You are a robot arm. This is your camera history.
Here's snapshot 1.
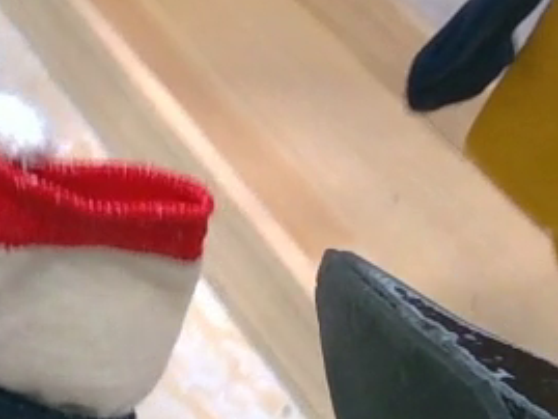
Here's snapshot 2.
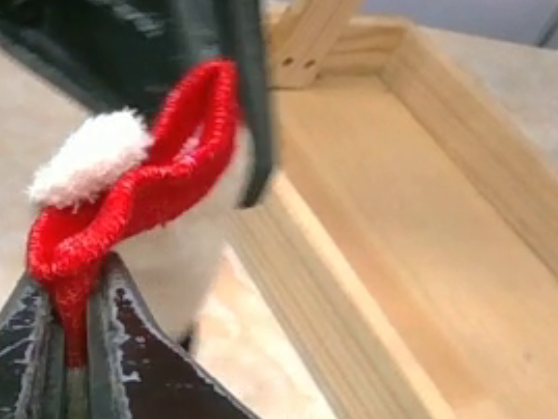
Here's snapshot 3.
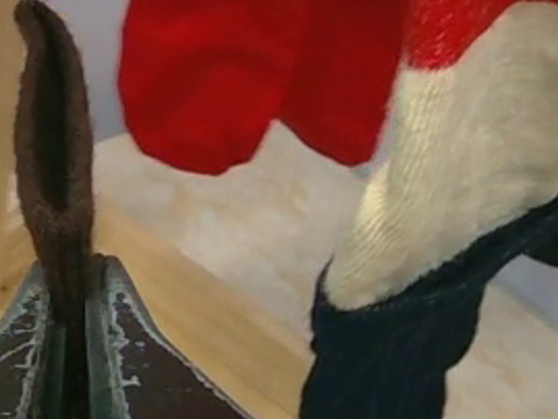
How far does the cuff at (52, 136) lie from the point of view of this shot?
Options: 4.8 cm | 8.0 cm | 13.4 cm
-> 13.4 cm
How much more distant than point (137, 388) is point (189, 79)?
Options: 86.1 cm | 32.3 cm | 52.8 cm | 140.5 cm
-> 32.3 cm
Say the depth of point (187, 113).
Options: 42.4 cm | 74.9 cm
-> 42.4 cm
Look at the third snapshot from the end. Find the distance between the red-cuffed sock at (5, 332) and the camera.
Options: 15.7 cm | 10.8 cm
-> 15.7 cm
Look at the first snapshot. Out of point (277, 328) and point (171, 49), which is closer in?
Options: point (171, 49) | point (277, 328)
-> point (277, 328)
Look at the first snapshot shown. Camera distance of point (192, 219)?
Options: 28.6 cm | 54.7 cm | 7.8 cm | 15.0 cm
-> 15.0 cm
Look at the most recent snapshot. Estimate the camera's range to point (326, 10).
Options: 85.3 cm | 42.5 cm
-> 42.5 cm
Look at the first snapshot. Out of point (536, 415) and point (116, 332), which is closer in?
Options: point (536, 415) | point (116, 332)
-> point (536, 415)
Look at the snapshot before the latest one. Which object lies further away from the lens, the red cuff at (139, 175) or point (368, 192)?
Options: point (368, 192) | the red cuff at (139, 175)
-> point (368, 192)
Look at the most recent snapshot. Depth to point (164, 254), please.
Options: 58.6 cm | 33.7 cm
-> 58.6 cm
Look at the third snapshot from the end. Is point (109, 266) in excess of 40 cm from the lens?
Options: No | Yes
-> No
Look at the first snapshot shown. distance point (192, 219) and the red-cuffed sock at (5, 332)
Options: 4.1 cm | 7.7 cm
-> 4.1 cm
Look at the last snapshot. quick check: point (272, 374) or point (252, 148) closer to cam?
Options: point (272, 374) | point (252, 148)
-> point (252, 148)
